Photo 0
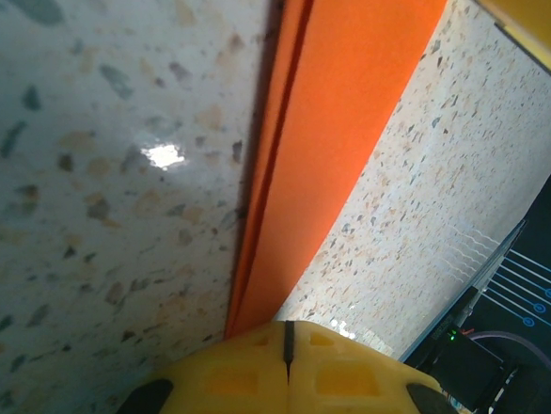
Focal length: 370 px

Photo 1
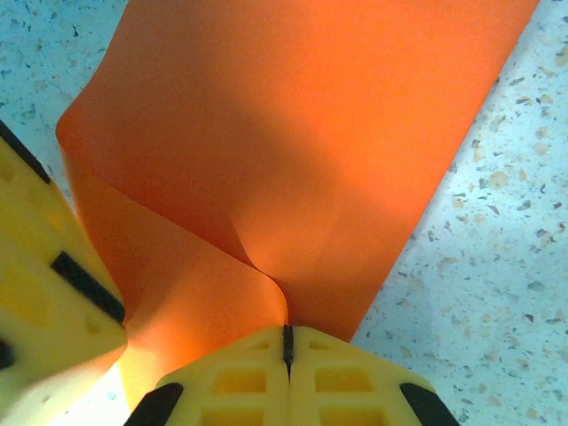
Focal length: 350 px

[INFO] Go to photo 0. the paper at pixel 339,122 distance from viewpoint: 64 millimetres
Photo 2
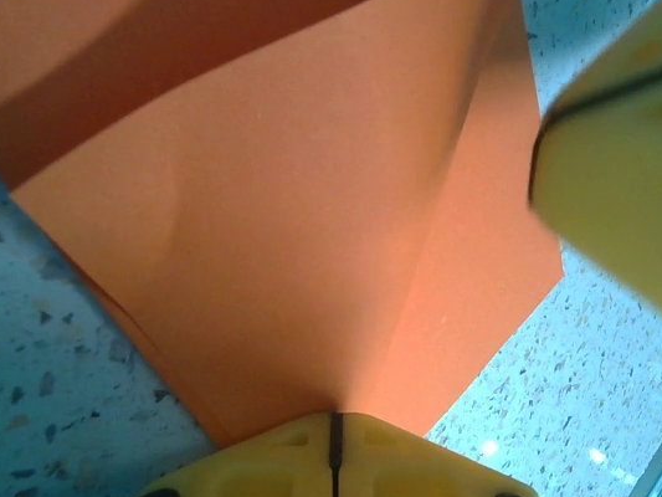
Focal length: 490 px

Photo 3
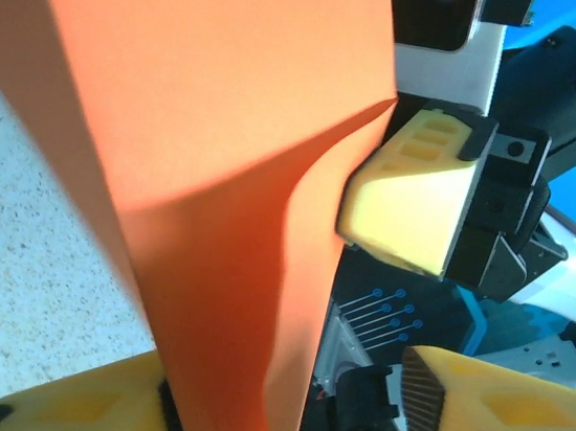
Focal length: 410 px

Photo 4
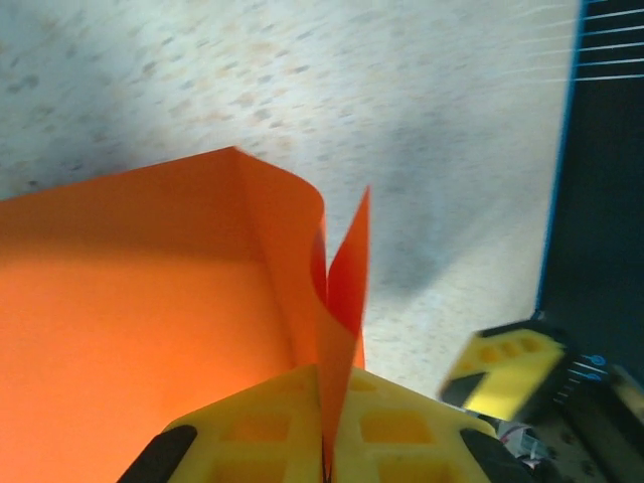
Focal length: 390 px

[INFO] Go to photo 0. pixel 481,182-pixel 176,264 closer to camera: Pixel 176,264
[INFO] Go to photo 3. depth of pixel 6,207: 336 millimetres
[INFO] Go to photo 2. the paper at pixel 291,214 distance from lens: 74 millimetres
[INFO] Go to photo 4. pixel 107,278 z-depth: 114 millimetres
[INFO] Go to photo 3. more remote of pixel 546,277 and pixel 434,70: Pixel 546,277
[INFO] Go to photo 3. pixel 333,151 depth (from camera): 91 millimetres
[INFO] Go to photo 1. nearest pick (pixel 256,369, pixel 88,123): Pixel 256,369
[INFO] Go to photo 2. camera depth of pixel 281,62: 69 millimetres
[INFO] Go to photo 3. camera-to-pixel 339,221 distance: 104 millimetres
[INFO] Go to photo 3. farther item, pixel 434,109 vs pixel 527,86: Pixel 527,86
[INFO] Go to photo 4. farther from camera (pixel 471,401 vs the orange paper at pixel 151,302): Pixel 471,401
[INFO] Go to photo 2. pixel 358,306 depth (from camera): 87 millimetres
